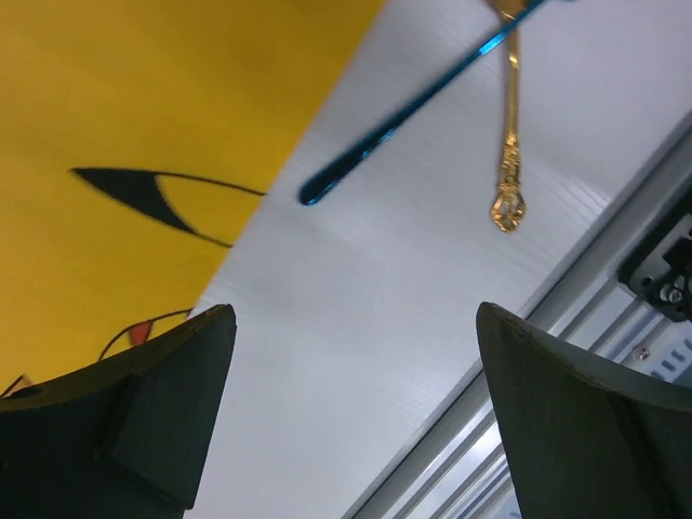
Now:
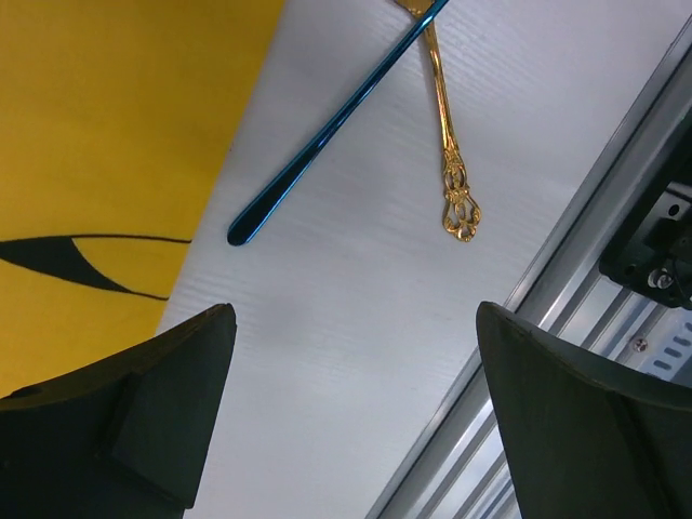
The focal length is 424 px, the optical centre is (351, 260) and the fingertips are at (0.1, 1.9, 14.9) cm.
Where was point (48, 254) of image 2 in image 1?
[132, 187]
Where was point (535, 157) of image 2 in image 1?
[582, 162]
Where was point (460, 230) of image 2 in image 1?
[504, 222]
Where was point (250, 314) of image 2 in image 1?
[292, 281]
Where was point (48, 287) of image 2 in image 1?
[125, 218]
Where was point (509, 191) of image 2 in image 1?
[554, 192]
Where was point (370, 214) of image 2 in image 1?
[428, 195]
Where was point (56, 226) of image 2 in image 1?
[145, 161]
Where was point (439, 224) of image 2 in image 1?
[487, 213]
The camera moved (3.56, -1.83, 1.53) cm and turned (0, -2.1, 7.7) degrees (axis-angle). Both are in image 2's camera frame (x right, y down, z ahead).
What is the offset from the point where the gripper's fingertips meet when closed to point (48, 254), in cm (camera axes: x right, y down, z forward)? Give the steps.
In image 1: (132, 187)
Lens distortion: small
With the camera's turn undone = (132, 187) rotated by (0, 2.1, -7.7) degrees = (144, 217)
Disparity in x = 144 − 48 = 96 px
Pixels from centre = 144 − 351 = -207 px
Depth = (focal length × move right − pixels from centre × move ahead) ÷ disparity = (424 × 3.56 − (-207) × 1.53) ÷ 96 = (1509.44 − (-316.71)) ÷ 96 = 1826.15 ÷ 96 = 19.0 cm
Right of the camera ≈ -13.8 cm
Down from the camera ≈ -0.3 cm
From the fingertips = (right, down, depth) − fingertips = (-13.8, -0.3, 19.0) − (0.1, 1.9, 14.9) = (-13.9, -2.2, 4.1) cm
Would the fingertips close on that exact spot? no
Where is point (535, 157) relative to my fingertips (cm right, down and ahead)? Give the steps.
In image 1: (582, 162)
Lens distortion: small
With the camera's turn undone = (582, 162) rotated by (0, 2.1, -7.7) degrees = (587, 128)
Disparity in x = 587 − 535 = 52 px
Pixels from centre = 587 − 351 = 236 px
Depth = (focal length × move right − pixels from centre × move ahead) ÷ disparity = (424 × 3.56 − 236 × 1.53) ÷ 52 = (1509.44 − 361.08) ÷ 52 = 1148.36 ÷ 52 = 22.1 cm
Right of the camera = (x − centre x) × depth ÷ focal length = (535 − 351) × 22.1 ÷ 424 = 9.6 cm
Down from the camera = (y − centre y) × depth ÷ focal length = (157 − 260) × 22.1 ÷ 424 = -5.4 cm
From the fingertips = (right, down, depth) − fingertips = (9.6, -5.4, 22.1) − (0.1, 1.9, 14.9) = (9.5, -7.3, 7.2) cm
Would the fingertips close on that exact spot? no
